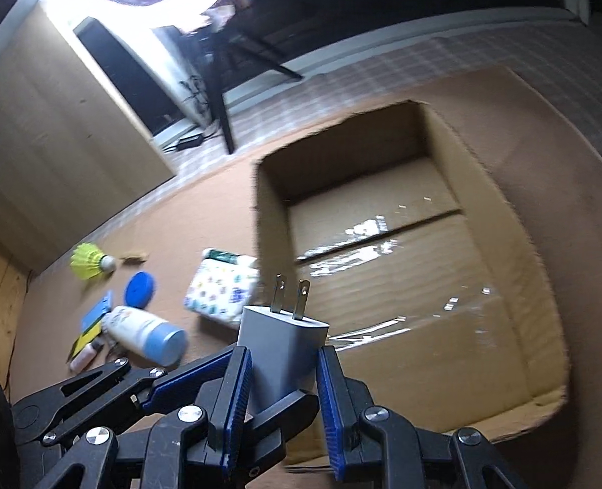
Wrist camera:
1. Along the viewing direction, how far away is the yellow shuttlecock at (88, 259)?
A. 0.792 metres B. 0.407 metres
B. 0.407 metres
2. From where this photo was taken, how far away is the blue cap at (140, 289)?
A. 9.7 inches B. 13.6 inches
B. 13.6 inches
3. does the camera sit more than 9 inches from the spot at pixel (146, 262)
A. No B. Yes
B. Yes
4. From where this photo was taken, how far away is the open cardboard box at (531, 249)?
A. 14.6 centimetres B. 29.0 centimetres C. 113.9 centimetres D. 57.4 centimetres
A. 14.6 centimetres
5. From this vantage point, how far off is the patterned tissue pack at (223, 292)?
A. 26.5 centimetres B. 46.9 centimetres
A. 26.5 centimetres
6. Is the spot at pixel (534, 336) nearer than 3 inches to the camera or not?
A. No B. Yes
A. No
